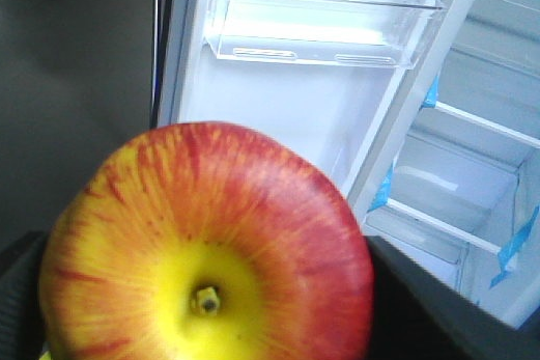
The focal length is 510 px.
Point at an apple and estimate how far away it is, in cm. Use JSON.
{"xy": [206, 267], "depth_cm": 9.5}
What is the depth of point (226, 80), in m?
0.731
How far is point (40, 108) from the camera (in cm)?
221.2
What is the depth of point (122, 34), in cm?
282.6
